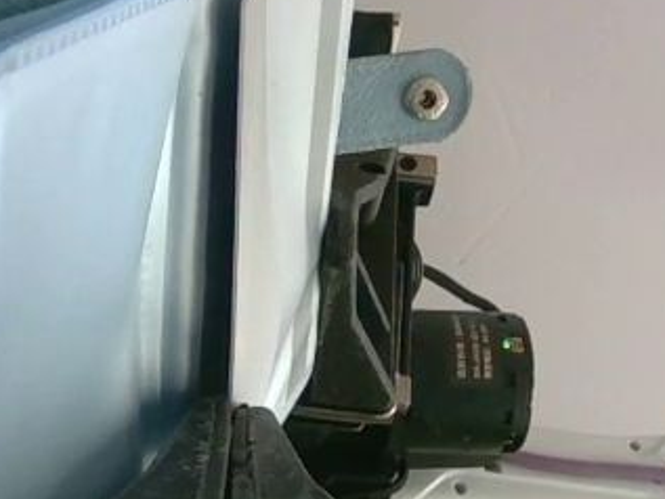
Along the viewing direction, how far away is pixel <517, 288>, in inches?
32.6 in
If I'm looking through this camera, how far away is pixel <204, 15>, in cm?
12.3 cm
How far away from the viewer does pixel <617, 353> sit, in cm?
83.4 cm
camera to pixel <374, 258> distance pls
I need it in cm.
26.6 cm
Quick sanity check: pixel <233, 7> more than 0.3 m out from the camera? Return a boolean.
False
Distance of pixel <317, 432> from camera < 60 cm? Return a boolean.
True
